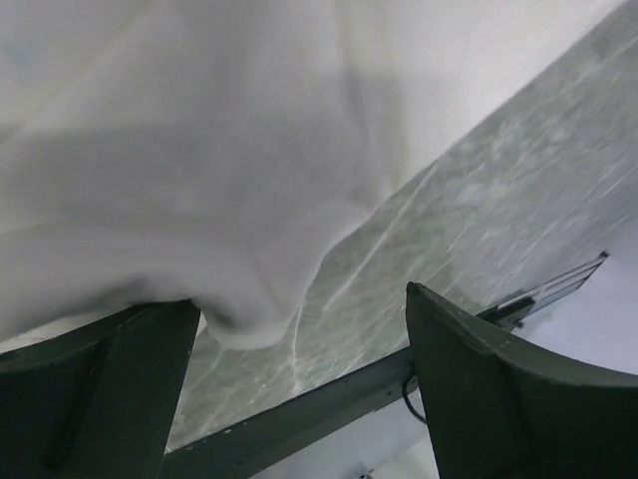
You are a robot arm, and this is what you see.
### Which way, and how far, should the hand shift sideways to be centered on the cream t-shirt at pixel column 199, row 151? In mm, please. No need to be exact.
Left by 30 mm

### Quick check: fingertips to the cream t-shirt at pixel column 199, row 151, along the approach axis, how far? In mm, please. No need to be exact.
Around 14 mm

